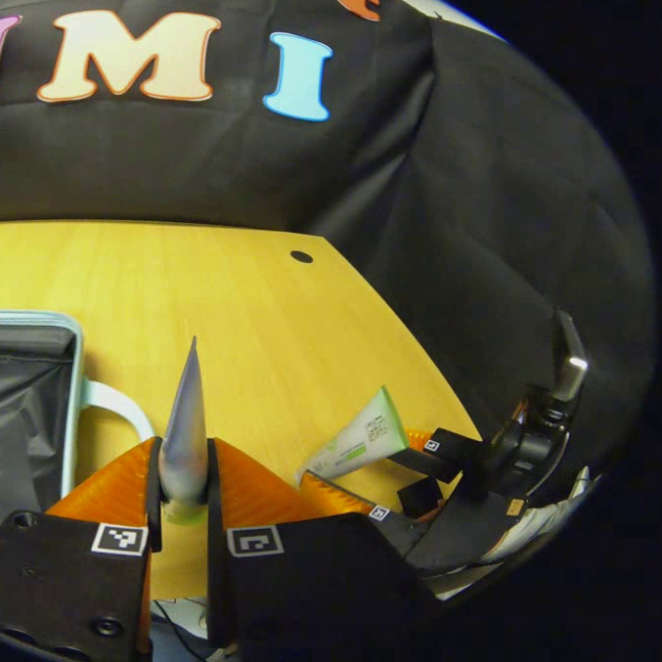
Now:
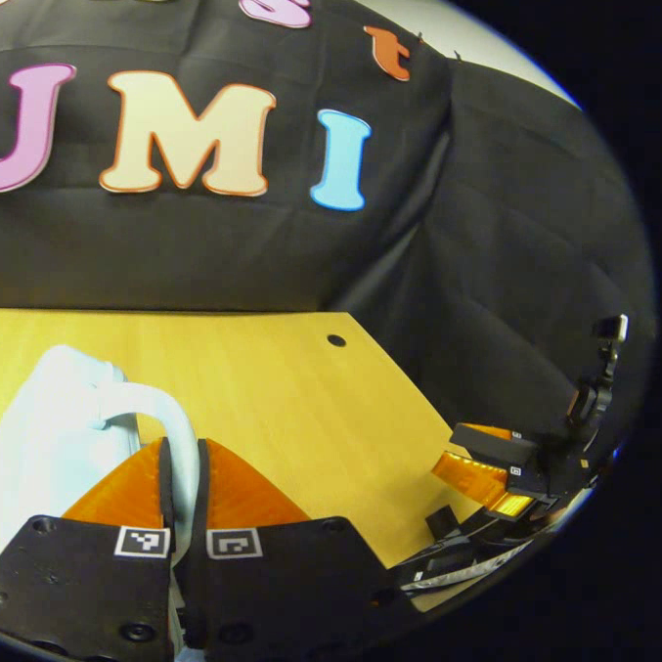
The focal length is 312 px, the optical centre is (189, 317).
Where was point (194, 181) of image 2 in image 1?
[130, 88]
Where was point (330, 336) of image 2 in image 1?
[294, 252]
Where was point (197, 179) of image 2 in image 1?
[133, 86]
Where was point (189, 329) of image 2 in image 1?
[124, 237]
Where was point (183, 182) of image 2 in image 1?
[119, 89]
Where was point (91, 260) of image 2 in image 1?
[31, 170]
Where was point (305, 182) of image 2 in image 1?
[257, 92]
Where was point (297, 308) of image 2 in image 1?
[261, 225]
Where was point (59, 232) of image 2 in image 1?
[2, 145]
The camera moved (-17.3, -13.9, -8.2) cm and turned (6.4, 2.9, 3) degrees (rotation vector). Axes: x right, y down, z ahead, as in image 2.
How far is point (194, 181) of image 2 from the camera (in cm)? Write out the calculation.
In image 1: (130, 88)
Lens distortion: too large to triangulate
Estimated depth ≈ 57.3 cm
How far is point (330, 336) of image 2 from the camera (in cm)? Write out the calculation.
In image 1: (294, 252)
Lens distortion: too large to triangulate
Estimated depth ≈ 74.7 cm
